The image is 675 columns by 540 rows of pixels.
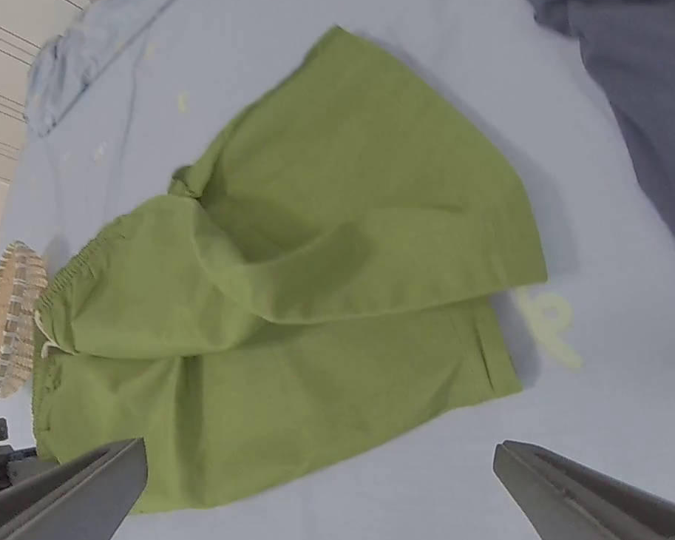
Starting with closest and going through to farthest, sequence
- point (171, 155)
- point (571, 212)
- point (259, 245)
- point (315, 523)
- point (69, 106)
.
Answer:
1. point (571, 212)
2. point (315, 523)
3. point (259, 245)
4. point (171, 155)
5. point (69, 106)

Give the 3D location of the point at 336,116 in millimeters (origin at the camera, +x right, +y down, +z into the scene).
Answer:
(0, -106, 255)

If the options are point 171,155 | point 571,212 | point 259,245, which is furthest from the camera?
point 171,155

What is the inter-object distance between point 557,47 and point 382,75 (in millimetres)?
113

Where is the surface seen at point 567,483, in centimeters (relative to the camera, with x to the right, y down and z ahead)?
(4.8, 4.4, 6.7)

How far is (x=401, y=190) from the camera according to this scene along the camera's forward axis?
0.220m

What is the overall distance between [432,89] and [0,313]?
82.6 cm

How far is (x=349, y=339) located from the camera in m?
0.220

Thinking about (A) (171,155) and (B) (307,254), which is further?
(A) (171,155)

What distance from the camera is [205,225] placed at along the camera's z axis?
0.246 m

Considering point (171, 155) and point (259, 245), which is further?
point (171, 155)

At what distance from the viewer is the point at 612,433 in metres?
0.143

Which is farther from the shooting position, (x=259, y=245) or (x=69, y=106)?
(x=69, y=106)

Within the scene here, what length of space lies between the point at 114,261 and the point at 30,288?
0.258 metres

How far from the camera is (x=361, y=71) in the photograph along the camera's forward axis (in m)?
0.249

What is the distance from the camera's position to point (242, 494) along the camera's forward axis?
0.753ft

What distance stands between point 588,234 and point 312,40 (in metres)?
0.279

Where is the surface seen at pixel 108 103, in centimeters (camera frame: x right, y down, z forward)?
(-41.2, -30.0, 58.8)

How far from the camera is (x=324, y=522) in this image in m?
0.206

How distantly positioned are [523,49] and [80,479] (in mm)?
283

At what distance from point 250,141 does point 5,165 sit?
2.327 m

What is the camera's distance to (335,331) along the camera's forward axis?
8.91 inches

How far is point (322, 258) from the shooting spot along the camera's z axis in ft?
0.610
